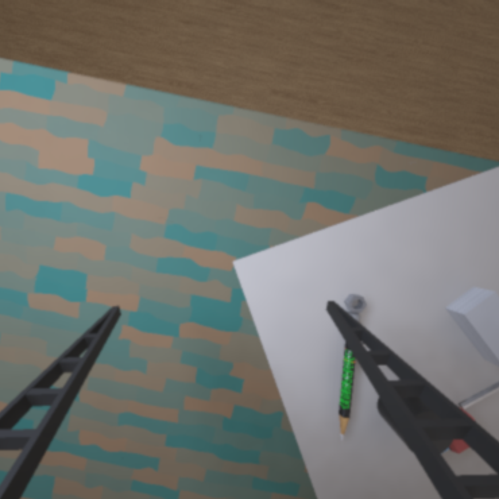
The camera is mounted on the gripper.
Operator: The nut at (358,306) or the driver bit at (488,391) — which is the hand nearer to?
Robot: The nut.
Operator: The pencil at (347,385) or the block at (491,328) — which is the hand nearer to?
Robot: The pencil.
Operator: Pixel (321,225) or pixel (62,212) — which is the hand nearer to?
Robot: Pixel (321,225).
